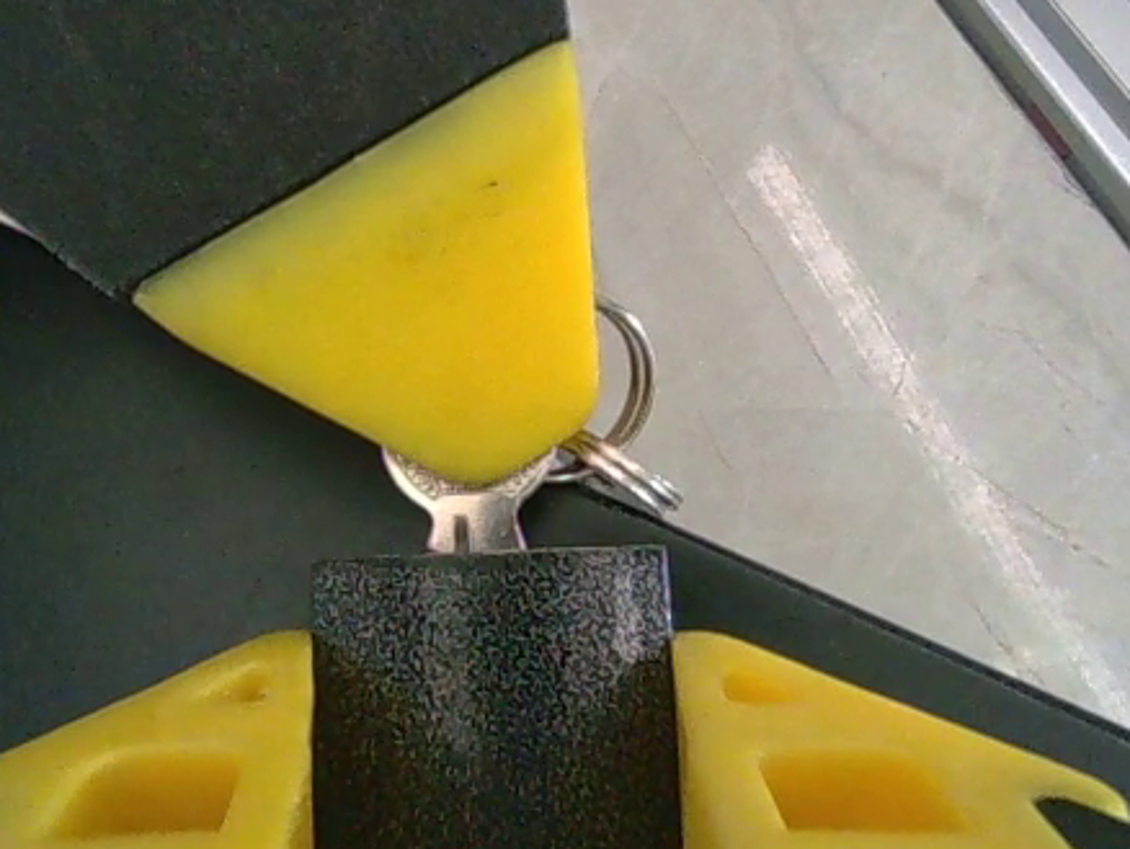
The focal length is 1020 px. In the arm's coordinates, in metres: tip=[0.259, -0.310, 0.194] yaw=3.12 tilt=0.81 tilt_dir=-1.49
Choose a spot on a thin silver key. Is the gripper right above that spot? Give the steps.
Thin silver key: at (475, 517)
Going straight down, the gripper lands at: (502, 696)
Offset right in the picture ≈ -0.002 m
Offset up in the picture ≈ 0.017 m
Picture right, in the arm's axes = (cos(yaw), sin(yaw)) = (cos(3.12), sin(3.12)) = (-1.000, 0.022)
Picture up, in the arm's axes = (-sin(yaw), cos(yaw)) = (-0.022, -1.000)
Move = offset right × picture right + offset up × picture up = -0.002 × (-1.000, 0.022) + 0.017 × (-0.022, -1.000) = (0.002, -0.017) m
Goal = tip + move = (0.259, -0.310) + (0.002, -0.017) = (0.261, -0.327) m
Length of the move = √(0.002² + (-0.017)²) = 0.017 m
Lined up (within 0.02 m)? 0.017 < 0.02, so yes
